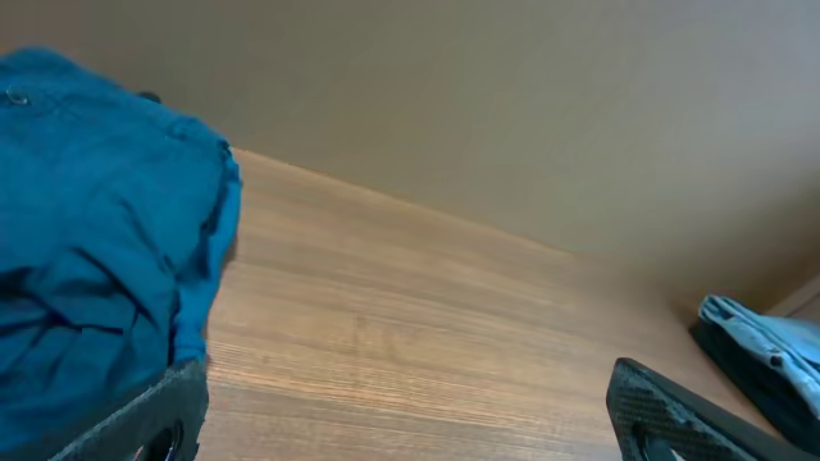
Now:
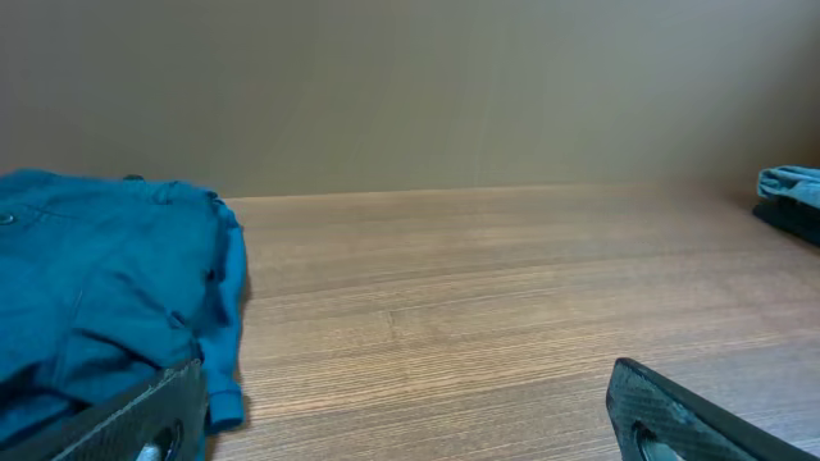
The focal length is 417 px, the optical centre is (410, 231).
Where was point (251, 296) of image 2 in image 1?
[234, 257]
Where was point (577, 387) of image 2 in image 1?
[498, 439]
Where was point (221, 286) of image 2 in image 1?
[210, 238]
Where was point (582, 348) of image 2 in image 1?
[512, 406]
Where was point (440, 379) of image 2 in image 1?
[385, 395]
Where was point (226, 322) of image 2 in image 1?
[206, 276]
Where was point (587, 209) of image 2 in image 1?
[554, 276]
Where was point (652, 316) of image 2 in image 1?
[578, 396]
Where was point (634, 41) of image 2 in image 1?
[647, 146]
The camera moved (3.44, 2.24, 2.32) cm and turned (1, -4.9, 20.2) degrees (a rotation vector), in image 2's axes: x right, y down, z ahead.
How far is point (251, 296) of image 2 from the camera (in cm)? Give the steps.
In image 1: (234, 257)
Lens distortion: small
With the camera's turn undone = (234, 257) rotated by (-1, 4.9, -20.2) degrees = (294, 315)
Disparity in x = 294 - 251 = 43 px
Pixels from centre = 294 - 410 = -116 px
Depth = (focal length * move right - pixels from centre * move ahead) / disparity = (417 * 3.44 - (-116) * 2.32) / 43 = (1434.48 - (-269.12)) / 43 = 1703.6 / 43 = 39.6 cm
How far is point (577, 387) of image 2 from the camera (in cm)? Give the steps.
In image 1: (498, 439)
Lens distortion: small
With the camera's turn undone = (498, 439) rotated by (-1, 4.9, -20.2) degrees = (607, 403)
Disparity in x = 607 - 577 = 30 px
Pixels from centre = 607 - 410 = 197 px
Depth = (focal length * move right - pixels from centre * move ahead) / disparity = (417 * 3.44 - 197 * 2.32) / 30 = (1434.48 - 457.04) / 30 = 977.44 / 30 = 32.6 cm
